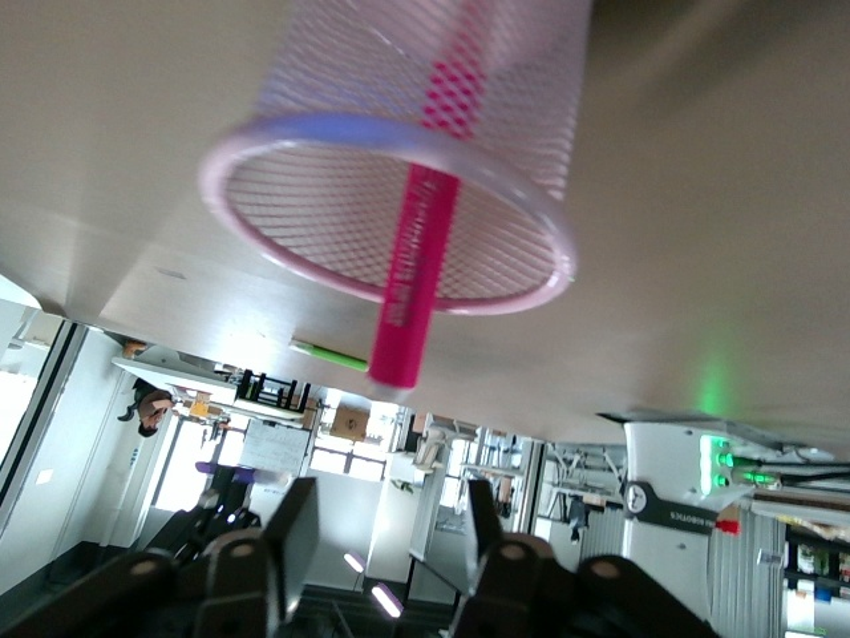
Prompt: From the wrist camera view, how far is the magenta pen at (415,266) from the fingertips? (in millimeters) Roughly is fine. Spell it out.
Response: Eighty-one millimetres.

